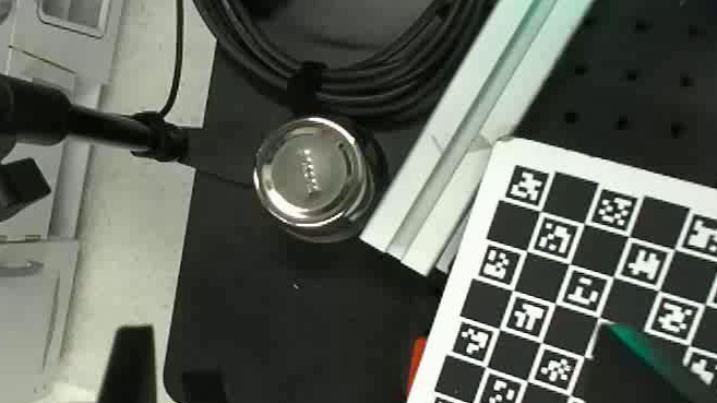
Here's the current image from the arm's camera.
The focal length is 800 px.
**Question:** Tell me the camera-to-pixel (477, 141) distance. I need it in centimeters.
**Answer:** 48.2

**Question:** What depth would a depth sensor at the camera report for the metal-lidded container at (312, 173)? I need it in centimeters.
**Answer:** 49.5

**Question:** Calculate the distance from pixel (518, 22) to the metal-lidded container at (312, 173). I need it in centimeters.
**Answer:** 14.2

